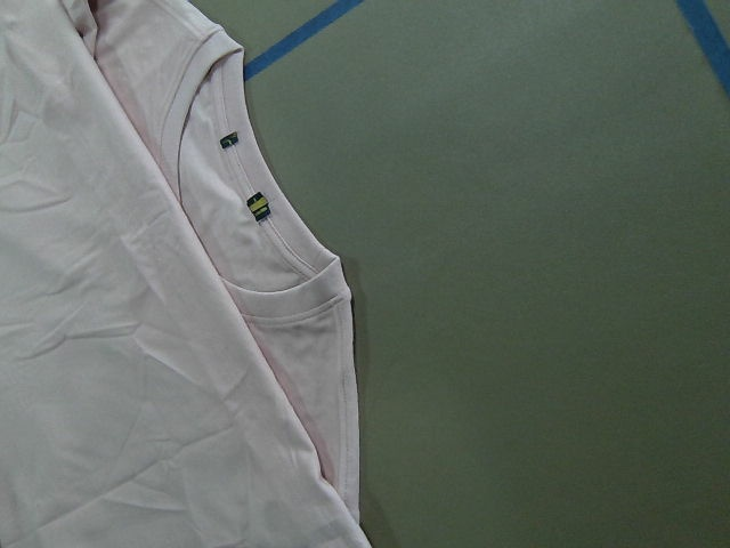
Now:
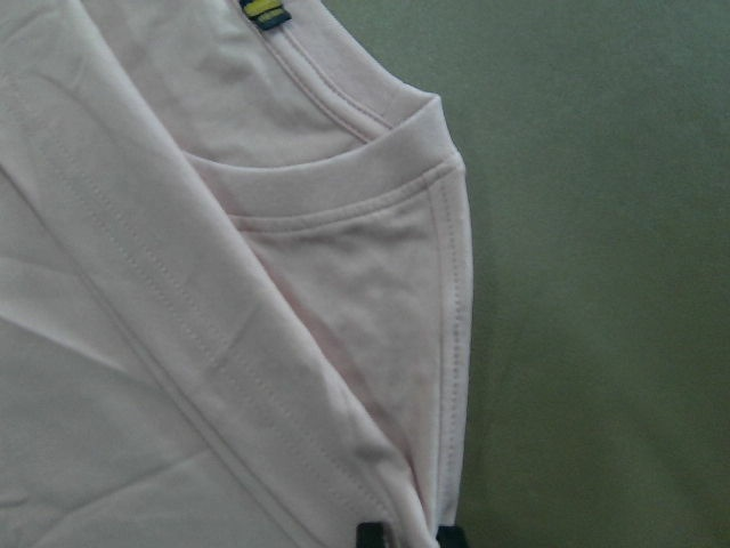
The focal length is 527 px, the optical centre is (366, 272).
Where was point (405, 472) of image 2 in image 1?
[314, 448]
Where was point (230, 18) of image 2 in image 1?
[243, 212]
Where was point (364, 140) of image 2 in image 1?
[304, 279]
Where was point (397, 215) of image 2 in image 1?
[318, 320]
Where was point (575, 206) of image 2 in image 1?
[407, 319]
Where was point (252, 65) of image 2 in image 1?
[253, 238]
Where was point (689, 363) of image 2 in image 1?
[459, 410]
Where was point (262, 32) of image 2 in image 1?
[257, 220]
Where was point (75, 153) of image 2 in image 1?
[179, 283]
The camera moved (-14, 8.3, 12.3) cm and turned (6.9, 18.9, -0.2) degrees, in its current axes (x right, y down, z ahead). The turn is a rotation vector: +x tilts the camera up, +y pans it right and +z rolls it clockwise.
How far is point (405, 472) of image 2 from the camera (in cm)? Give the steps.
In image 1: (314, 448)
Lens distortion: small
Corrected for the turn = (314, 448) rotated by (-6.9, -18.9, 0.2) degrees = (116, 543)
Parallax in x = 116 - 405 = -289 px
Pixels from centre = 116 - 366 = -250 px
Depth = (focal length * move right - pixels from centre * move ahead) / parallax = (527 * (-14) - (-250) * 12.3) / (-289) = (-7378 - (-3075)) / (-289) = -4303 / (-289) = 14.9 cm
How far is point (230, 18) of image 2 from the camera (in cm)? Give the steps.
In image 1: (243, 212)
Lens distortion: small
Corrected for the turn = (243, 212) rotated by (-6.9, -18.9, 0.2) degrees = (38, 271)
Parallax in y = 271 - 18 = 253 px
Pixels from centre = 271 - 272 = -1 px
Depth = (focal length * move down - pixels from centre * move ahead) / parallax = (527 * 8.3 - (-1) * 12.3) / 253 = (4374.1 - (-12.3)) / 253 = 4386.4 / 253 = 17.3 cm
